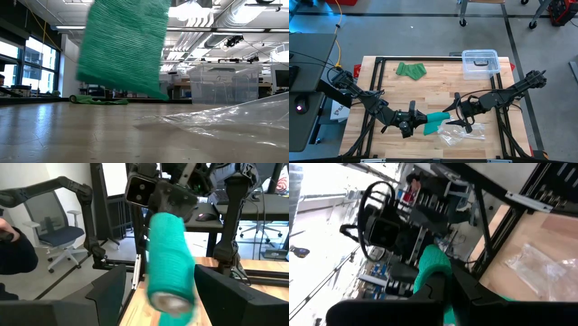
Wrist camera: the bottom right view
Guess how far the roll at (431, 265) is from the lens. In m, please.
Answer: about 0.09 m
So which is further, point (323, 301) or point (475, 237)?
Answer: point (323, 301)
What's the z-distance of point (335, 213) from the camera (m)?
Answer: about 4.27 m
